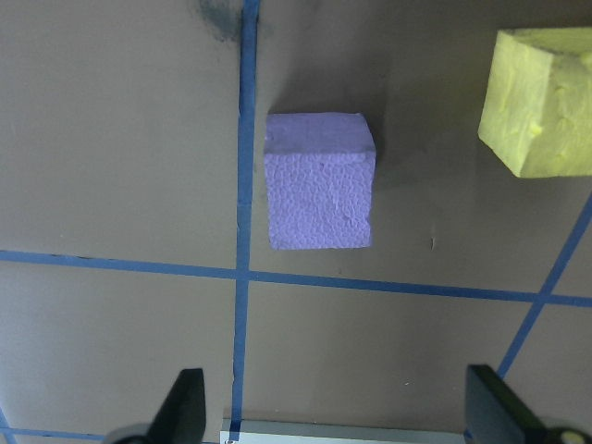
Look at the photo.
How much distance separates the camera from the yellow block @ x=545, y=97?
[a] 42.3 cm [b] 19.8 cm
b
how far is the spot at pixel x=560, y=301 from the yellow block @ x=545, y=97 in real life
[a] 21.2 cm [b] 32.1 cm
a
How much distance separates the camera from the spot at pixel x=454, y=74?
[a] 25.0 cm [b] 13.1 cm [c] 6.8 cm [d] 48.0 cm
a
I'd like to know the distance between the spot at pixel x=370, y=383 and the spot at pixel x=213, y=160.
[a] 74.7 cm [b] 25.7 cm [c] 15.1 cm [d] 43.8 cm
b
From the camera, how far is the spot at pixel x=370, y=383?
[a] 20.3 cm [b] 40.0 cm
b
